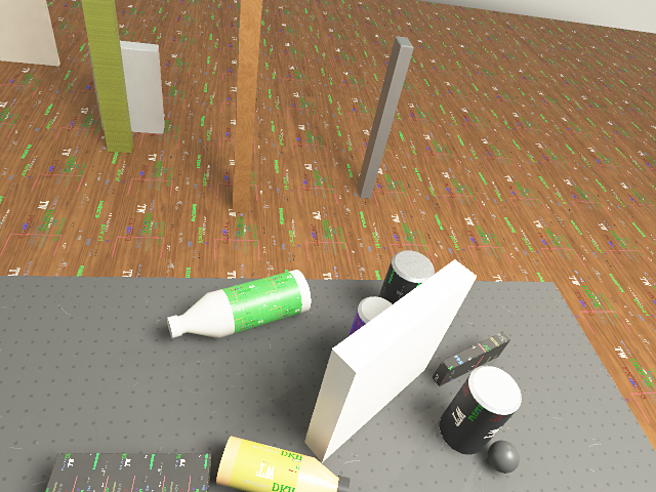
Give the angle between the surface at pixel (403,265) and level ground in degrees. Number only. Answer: 1
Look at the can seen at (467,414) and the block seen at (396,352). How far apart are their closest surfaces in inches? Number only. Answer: 2.5
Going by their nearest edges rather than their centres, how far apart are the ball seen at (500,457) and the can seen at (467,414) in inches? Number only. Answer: 0.2
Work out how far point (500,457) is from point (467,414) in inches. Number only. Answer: 3.2
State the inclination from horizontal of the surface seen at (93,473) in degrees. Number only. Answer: 0
